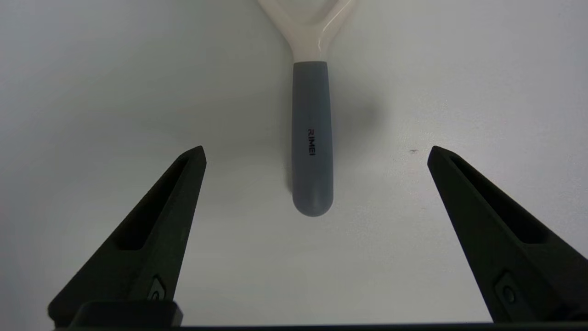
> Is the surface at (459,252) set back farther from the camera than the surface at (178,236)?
yes
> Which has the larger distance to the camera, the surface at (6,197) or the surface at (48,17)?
surface at (6,197)
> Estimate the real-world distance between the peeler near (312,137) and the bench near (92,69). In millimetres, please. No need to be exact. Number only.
139
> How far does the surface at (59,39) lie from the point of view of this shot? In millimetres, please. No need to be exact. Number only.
172
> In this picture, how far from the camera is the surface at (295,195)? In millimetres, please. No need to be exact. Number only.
169
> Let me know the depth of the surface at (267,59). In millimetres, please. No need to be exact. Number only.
167
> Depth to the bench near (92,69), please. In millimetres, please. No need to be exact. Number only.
176
